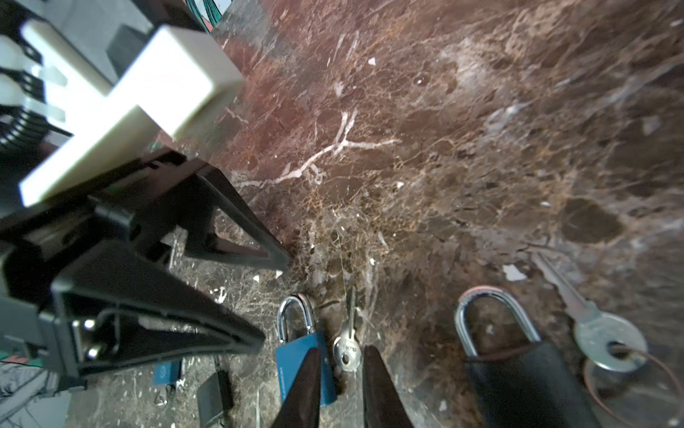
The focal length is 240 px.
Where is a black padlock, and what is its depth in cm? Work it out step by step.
Position in the image: (528, 391)
Edge pixels: (472, 387), (556, 348)
Apparent size = √((556 - 472)² + (387 - 348)²) = 93 px
True size ≈ 3.1 cm
Distance = focal length × true size / apparent size = 240 × 3.1 / 93 = 8.0 cm
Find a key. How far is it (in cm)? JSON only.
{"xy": [602, 330], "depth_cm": 8.0}
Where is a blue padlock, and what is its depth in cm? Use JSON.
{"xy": [290, 354], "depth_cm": 14.3}
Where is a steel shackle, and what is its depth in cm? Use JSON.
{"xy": [485, 290], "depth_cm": 9.7}
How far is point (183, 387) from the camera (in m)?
0.236
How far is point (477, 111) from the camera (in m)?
0.122
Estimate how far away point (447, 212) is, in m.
0.121
